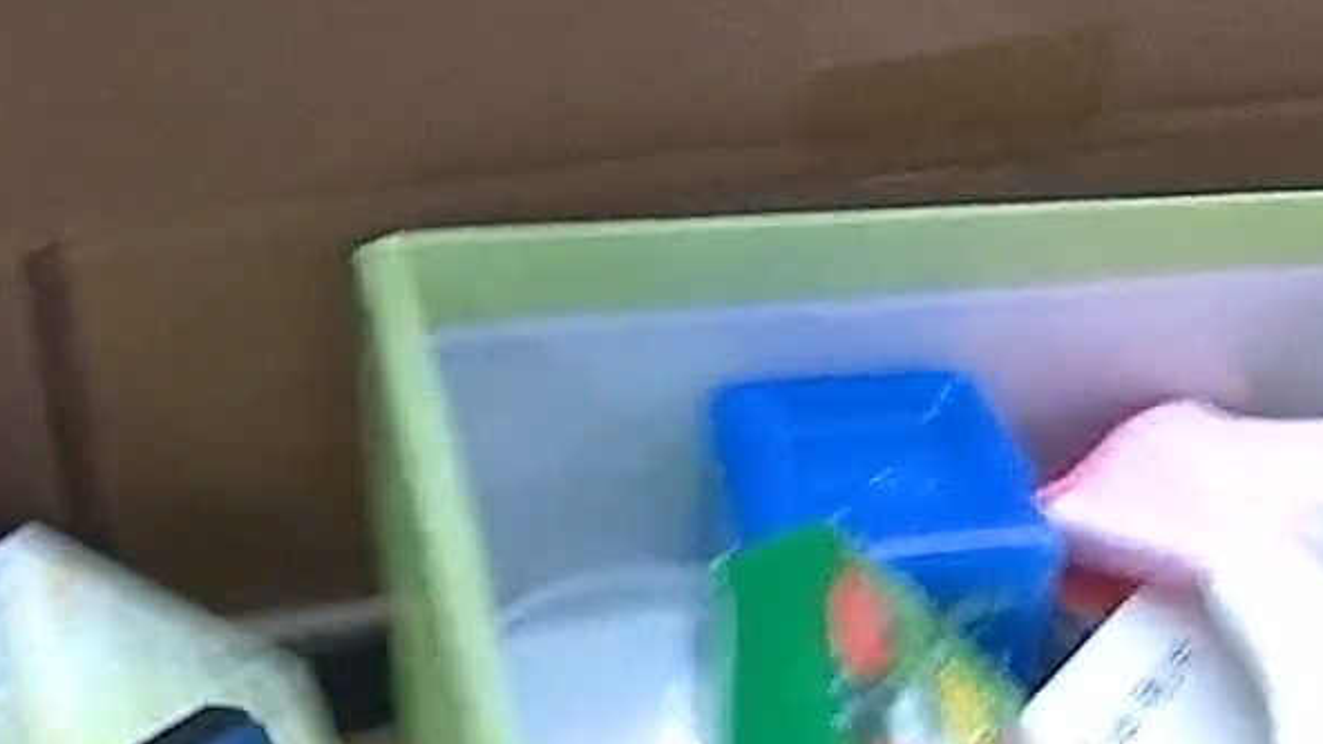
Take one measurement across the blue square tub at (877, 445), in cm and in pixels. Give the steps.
Real span: about 6.9 cm
Edge pixels: (709, 398), (1062, 557)
Span in the image = sqrt((1062 - 709)^2 + (557 - 398)^2) = 387 px
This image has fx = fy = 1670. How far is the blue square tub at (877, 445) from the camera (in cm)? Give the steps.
Depth = focal length * real span / span in the image = 1670 * 6.9 / 387 = 29.8 cm
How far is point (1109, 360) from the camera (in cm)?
33.0
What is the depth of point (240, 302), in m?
0.28
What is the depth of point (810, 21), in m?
0.30
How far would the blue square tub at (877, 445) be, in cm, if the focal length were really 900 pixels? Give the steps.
Depth = focal length * real span / span in the image = 900 * 6.9 / 387 = 16.0 cm
